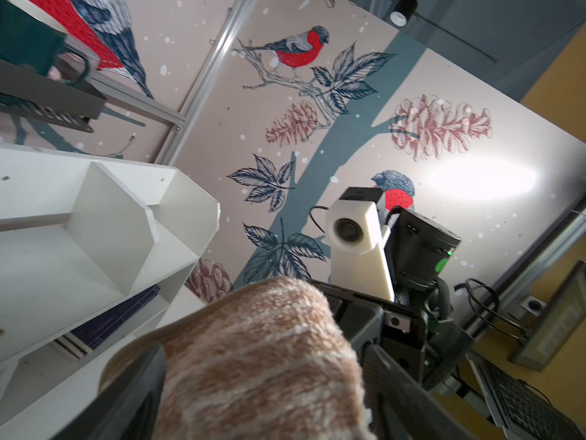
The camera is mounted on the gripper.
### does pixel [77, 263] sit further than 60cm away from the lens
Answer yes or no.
no

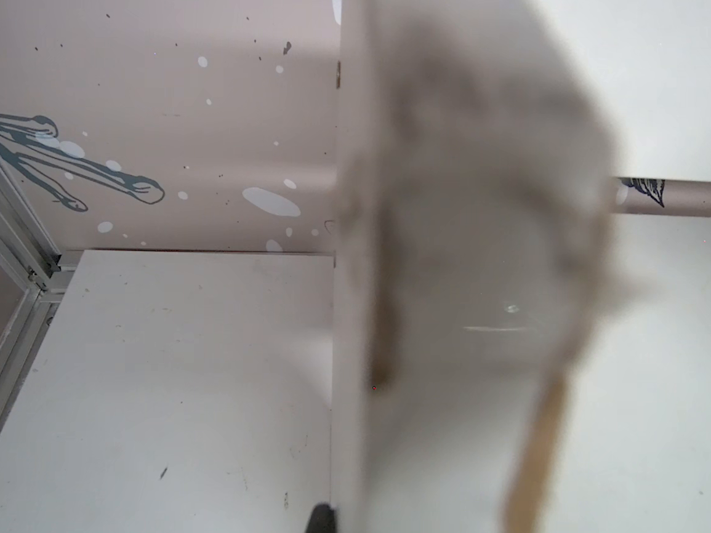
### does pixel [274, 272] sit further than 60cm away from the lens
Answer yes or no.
no

